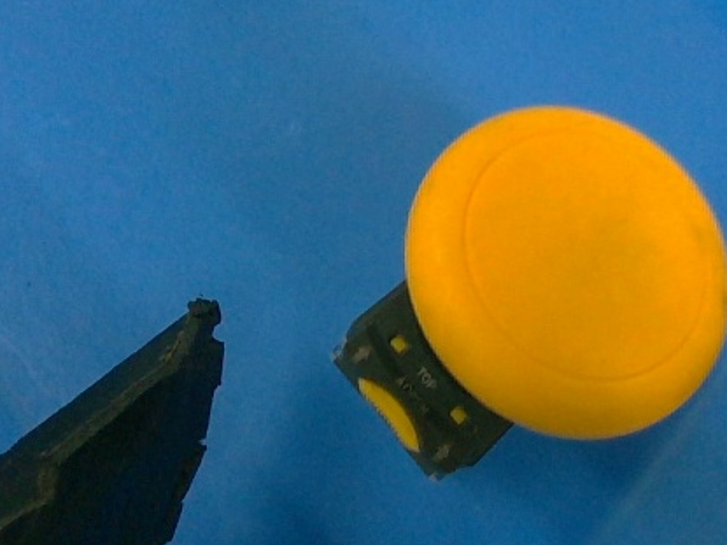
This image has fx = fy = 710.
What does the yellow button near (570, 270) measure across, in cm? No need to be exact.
approximately 4 cm
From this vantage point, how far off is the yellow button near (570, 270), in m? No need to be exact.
approximately 0.08 m
